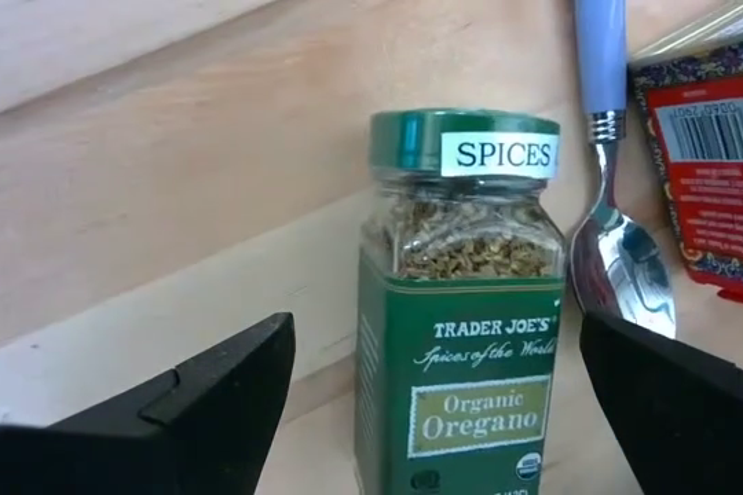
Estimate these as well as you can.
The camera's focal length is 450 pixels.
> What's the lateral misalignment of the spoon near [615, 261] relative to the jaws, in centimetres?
Right by 5.5 centimetres.
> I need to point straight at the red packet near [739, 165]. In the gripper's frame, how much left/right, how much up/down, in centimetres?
Right by 8.0 centimetres, then up by 3.7 centimetres.
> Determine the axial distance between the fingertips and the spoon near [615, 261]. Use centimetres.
2.9 centimetres.
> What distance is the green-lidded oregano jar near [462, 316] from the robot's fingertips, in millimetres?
21 millimetres.
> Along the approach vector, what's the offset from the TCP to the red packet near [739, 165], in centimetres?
2.1 centimetres.
